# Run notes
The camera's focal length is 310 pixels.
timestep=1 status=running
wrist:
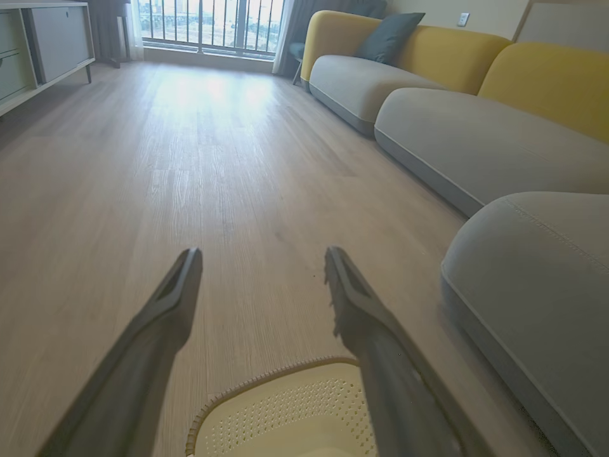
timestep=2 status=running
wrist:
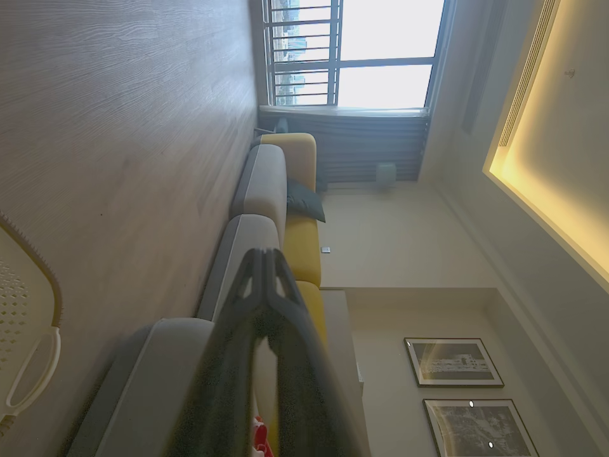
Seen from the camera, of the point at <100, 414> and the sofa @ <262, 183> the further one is the sofa @ <262, 183>.
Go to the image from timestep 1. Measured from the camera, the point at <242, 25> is 317.8 cm away.
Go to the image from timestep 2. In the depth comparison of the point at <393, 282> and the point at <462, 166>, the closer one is the point at <393, 282>.
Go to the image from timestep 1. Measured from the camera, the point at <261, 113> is 204.9 cm away.
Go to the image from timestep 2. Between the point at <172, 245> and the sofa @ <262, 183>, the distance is 116.9 cm.
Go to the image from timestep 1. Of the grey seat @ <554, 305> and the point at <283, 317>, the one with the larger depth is the point at <283, 317>.
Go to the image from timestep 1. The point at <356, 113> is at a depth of 193.5 cm.
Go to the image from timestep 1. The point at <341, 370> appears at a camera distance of 49.4 cm.
